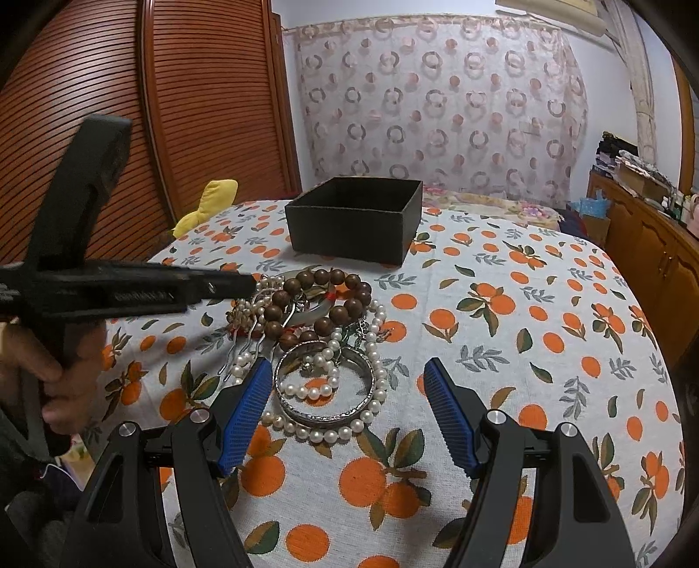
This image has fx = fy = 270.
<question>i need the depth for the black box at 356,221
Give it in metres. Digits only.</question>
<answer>0.250</answer>
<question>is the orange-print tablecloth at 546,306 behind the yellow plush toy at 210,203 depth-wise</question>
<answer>Nope.</answer>
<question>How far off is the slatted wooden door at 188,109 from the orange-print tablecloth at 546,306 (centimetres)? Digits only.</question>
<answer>112.3</answer>
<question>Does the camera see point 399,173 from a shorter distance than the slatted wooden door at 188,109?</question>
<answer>Nope.</answer>
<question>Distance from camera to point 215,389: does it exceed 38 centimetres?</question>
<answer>Nope.</answer>
